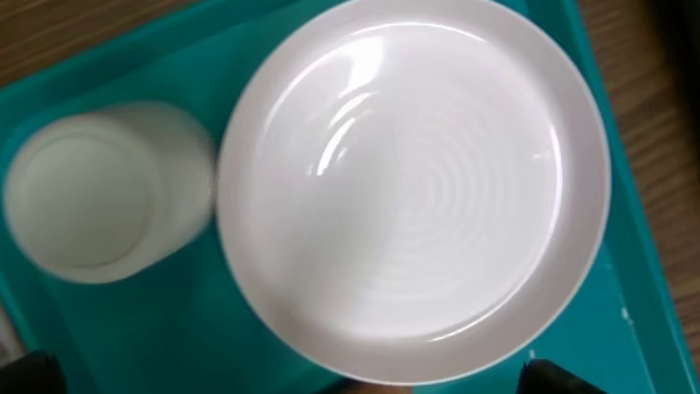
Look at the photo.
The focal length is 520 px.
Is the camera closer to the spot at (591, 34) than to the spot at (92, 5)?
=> No.
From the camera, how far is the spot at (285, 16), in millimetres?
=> Approx. 245 mm.
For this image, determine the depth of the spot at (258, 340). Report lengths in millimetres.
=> Approx. 262 mm.
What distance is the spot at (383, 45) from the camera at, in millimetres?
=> Approx. 240 mm.
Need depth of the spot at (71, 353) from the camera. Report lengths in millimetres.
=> Approx. 243 mm.
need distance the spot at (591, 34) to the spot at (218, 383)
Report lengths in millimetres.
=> Approx. 262 mm.
